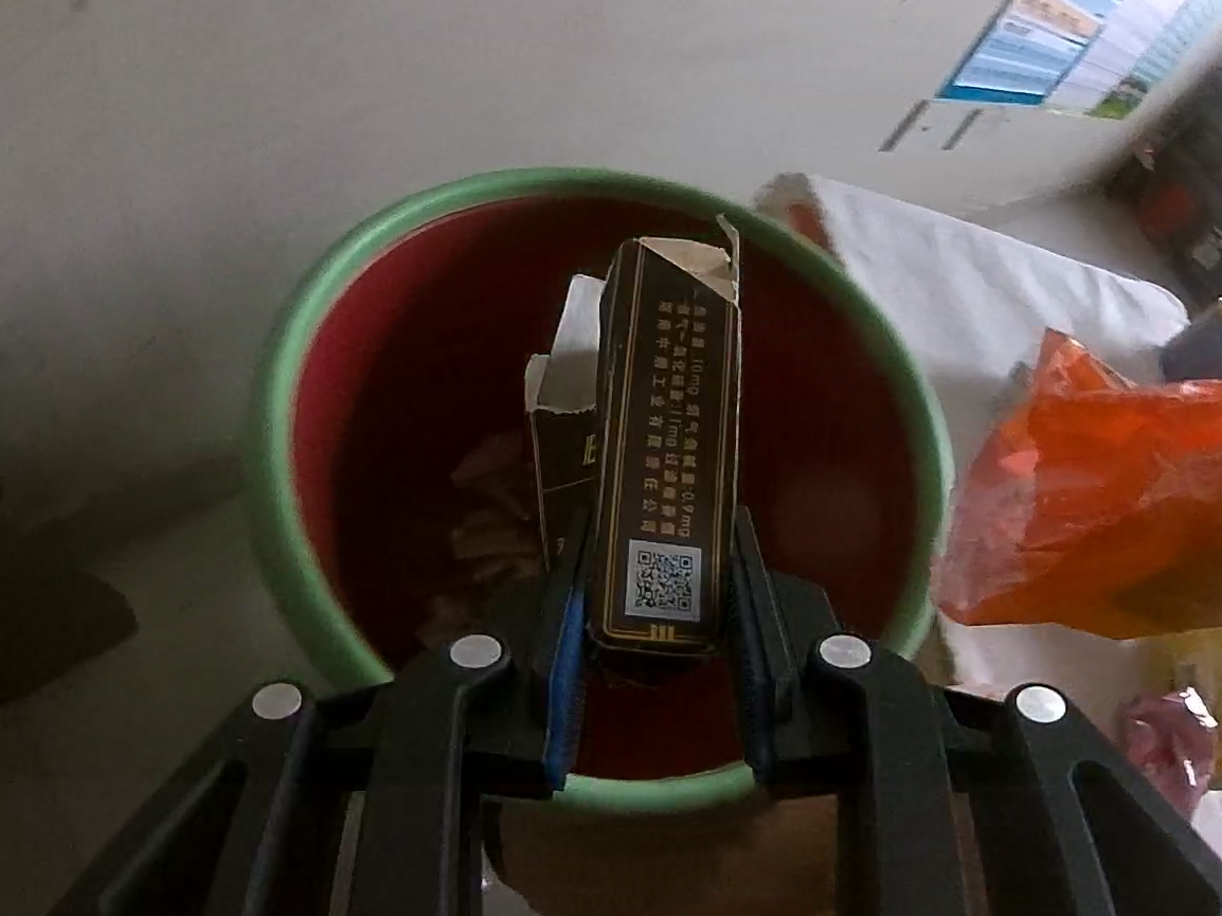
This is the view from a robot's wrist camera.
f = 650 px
Mirror this picture across its vertical midline: is the bin @ (284, 399) now left or right of centre?
=> Right
If a hook dragged the bin @ (284, 399) horizontally until it lined up with the picture's centre, would it move right or left?
=> Right
